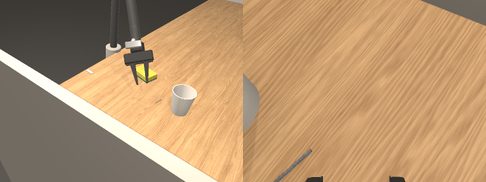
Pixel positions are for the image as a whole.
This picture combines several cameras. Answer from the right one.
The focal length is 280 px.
the point at <470, 7> distance from viewpoint (millimetres) = 711
the point at <303, 116> distance from viewpoint (millimetres) = 258
the point at <296, 14> distance from viewpoint (millimetres) = 316
the point at <381, 164> distance from viewpoint (millimetres) = 222
